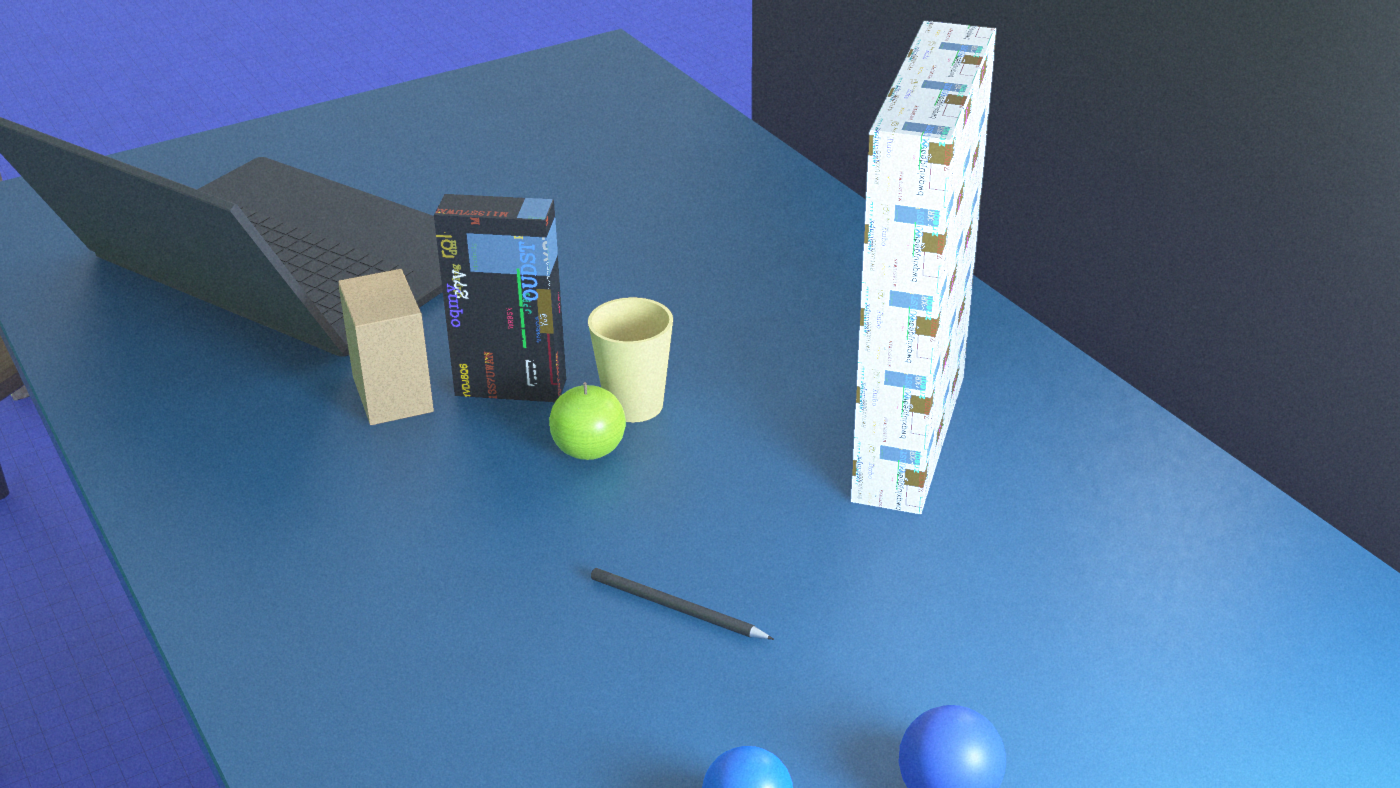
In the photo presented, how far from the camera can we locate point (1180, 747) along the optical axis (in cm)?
111.9

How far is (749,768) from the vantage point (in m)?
1.035

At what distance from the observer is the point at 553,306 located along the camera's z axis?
1399mm

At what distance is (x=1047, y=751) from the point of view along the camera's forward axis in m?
1.118

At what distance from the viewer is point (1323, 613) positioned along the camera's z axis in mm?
1223

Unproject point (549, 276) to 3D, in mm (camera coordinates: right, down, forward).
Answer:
(-122, -95, 1375)

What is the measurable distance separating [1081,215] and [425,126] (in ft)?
2.358

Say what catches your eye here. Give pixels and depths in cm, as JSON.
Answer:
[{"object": "box", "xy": [919, 261], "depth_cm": 119.3}]

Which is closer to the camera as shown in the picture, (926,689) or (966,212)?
(926,689)

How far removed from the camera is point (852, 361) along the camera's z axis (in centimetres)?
149.4

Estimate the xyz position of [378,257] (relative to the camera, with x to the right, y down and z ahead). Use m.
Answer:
(-0.307, -0.131, 1.625)

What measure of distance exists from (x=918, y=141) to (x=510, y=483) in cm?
44.0

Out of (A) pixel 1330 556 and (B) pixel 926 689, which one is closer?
(B) pixel 926 689

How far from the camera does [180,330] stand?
5.079 ft

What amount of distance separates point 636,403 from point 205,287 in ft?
1.431

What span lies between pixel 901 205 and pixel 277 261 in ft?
1.754

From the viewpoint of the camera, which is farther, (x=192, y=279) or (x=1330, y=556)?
(x=192, y=279)

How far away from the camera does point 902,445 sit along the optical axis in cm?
128.7
